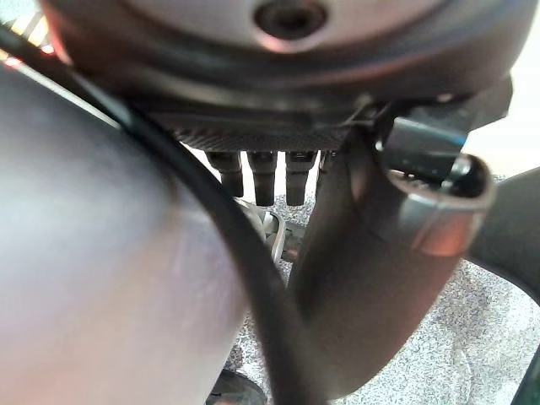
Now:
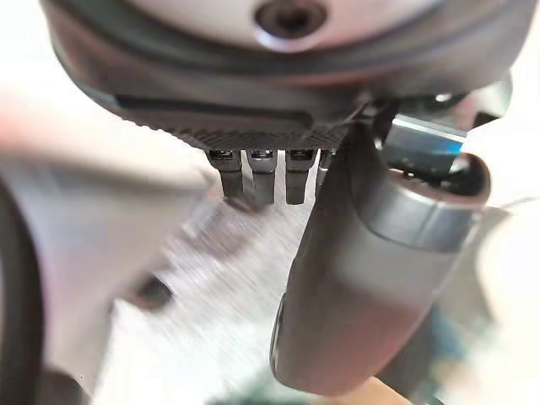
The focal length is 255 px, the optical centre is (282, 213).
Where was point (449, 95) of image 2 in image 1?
on the gripper
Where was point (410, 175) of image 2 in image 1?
on the gripper
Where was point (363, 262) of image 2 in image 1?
moved
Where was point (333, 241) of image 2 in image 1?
on the gripper
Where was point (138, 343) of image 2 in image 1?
out of view
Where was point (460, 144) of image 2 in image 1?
on the gripper
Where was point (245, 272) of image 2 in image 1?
hidden
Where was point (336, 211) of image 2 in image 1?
on the gripper
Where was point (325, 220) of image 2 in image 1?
on the gripper
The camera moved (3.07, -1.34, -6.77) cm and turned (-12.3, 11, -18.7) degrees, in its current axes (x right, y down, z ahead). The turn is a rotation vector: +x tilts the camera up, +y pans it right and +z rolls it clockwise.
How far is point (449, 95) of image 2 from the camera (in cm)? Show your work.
Match in image 1: it moves with the camera, so can't triangulate
Depth ≈ 5.2 cm
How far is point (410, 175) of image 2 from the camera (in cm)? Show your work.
Match in image 1: it moves with the camera, so can't triangulate
Depth ≈ 5.7 cm
